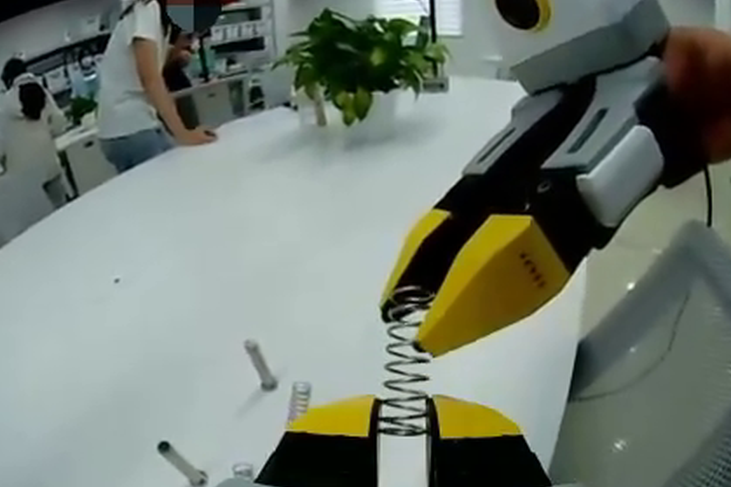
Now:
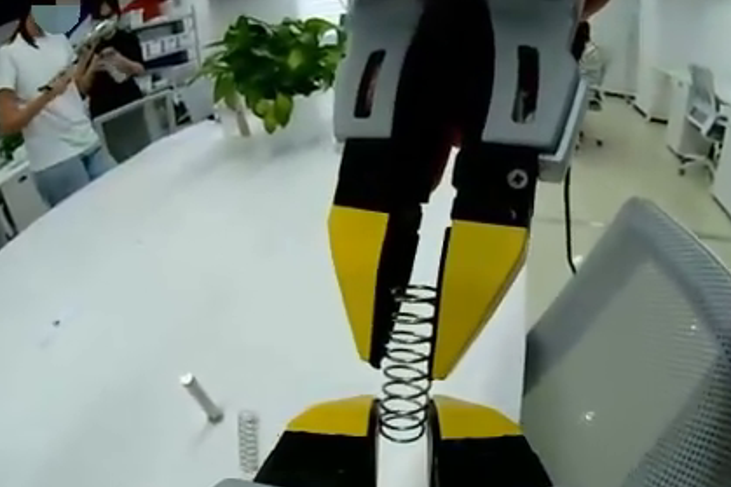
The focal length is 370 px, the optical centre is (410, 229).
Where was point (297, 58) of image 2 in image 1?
[379, 55]
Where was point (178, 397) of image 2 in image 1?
[237, 360]
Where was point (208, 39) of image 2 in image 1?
[289, 28]
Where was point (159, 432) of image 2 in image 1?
[210, 392]
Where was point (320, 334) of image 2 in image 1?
hidden
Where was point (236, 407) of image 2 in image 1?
[291, 378]
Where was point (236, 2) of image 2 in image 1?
out of view
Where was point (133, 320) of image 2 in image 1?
[197, 286]
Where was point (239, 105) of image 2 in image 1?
[318, 95]
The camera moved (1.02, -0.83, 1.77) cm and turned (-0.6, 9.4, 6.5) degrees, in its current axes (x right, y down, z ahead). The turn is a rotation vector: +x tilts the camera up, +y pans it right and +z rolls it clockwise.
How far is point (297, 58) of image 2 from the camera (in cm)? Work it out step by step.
Same point in image 1: (379, 55)
Lens distortion: too large to triangulate
Depth by eye ≈ 68.9 cm
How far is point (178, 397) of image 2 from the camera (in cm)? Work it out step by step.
Same point in image 1: (237, 360)
Lens distortion: too large to triangulate
Depth by eye ≈ 26.9 cm
